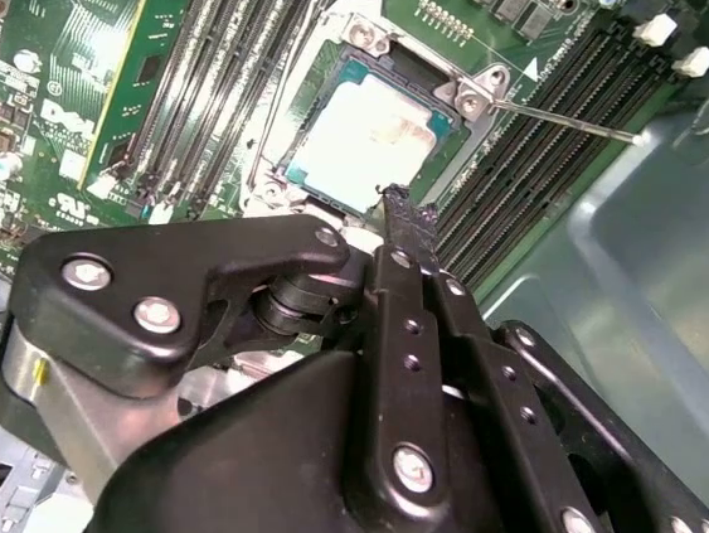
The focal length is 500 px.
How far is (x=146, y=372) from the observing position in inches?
2.61

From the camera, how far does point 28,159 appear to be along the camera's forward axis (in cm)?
19.8

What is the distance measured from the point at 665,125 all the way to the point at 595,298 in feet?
0.241

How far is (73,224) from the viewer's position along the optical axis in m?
0.216

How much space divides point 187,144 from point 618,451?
172mm

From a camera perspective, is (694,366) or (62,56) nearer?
(694,366)

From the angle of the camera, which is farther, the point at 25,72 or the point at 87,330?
the point at 25,72

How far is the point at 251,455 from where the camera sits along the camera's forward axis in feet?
0.203

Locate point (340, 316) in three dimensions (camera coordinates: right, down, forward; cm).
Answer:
(-0.3, 1.2, 11.6)

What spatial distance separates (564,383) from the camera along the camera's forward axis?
107mm

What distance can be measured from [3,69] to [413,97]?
149 millimetres

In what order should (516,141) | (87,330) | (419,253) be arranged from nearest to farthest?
(87,330) < (419,253) < (516,141)

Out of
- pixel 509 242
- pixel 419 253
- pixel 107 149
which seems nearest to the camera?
pixel 419 253

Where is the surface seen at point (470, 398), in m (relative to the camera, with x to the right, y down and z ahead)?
(0.021, 0.024, 0.092)

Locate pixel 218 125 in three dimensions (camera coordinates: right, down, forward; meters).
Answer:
(-0.052, -0.054, 0.189)

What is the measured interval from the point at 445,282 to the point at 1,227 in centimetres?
19.9

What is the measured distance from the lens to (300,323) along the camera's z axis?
11.0 centimetres

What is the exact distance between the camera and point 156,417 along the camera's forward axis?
0.069 meters

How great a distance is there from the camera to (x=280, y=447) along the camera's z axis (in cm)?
6.5

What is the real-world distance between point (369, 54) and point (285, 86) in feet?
0.107

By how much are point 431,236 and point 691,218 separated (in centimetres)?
9.1

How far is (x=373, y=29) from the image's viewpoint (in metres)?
0.168

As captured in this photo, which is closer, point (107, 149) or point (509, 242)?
point (107, 149)
